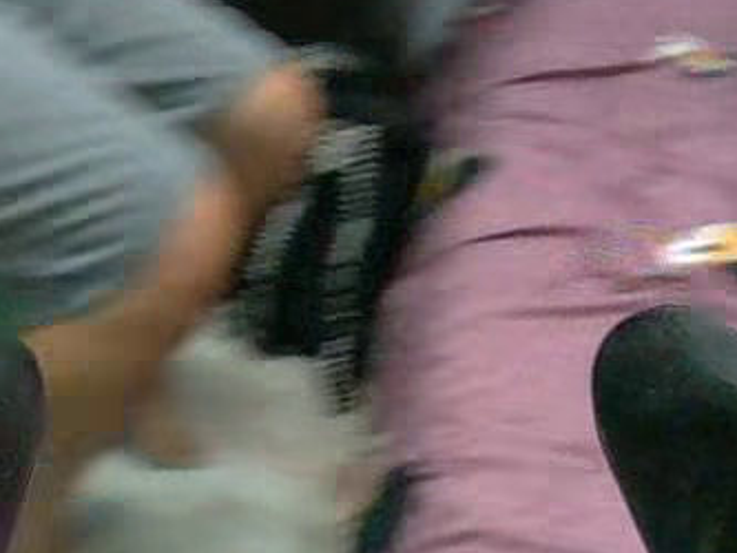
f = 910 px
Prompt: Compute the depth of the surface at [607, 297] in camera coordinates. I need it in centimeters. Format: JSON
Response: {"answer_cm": 77.9}

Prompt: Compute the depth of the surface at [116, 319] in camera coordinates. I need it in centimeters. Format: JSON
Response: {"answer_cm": 66.7}

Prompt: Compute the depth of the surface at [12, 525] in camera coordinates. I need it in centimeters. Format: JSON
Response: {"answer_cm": 9.0}

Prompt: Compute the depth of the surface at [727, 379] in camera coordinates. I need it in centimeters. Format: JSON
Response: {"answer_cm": 8.4}

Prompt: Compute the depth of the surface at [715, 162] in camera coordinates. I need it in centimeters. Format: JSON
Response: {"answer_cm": 100.7}

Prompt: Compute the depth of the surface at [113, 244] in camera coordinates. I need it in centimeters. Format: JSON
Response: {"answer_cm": 64.8}

